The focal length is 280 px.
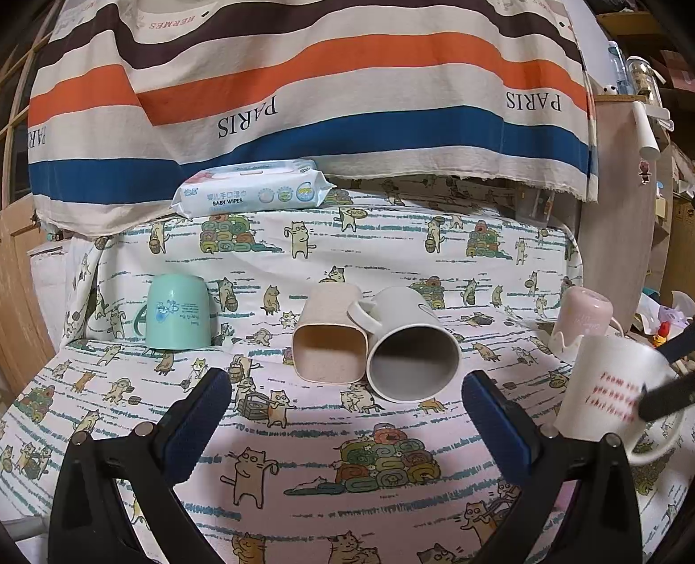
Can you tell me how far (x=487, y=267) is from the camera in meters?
0.436

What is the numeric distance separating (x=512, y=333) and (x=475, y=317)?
0.068m

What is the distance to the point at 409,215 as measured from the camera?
14.99 inches

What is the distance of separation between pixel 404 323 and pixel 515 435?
15.5 centimetres

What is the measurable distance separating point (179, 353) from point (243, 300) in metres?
0.128

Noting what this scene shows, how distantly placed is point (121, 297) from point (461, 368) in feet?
1.567

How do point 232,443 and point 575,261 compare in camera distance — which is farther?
point 575,261

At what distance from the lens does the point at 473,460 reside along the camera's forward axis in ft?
0.532

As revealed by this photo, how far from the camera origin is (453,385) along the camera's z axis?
0.830ft

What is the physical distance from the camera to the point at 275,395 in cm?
22.9

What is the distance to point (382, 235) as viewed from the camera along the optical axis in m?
0.376

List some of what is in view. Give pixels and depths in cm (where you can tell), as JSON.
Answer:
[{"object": "grey mug", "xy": [411, 350], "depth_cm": 28.8}, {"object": "pink cup", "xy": [585, 317]}, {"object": "beige square cup", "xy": [331, 341], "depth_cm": 29.5}, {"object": "baby wipes pack", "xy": [252, 190], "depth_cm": 31.9}, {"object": "mint cup", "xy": [179, 312], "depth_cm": 27.2}]

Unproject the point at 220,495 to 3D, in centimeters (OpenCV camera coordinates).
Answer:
(-8.6, 14.3, 12.8)

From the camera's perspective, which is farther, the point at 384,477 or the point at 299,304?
the point at 299,304

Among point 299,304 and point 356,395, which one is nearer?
point 356,395

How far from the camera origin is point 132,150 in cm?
25.7

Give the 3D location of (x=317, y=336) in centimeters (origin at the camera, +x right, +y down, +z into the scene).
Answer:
(-3.3, 6.0, 29.7)

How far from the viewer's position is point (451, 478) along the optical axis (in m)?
0.150
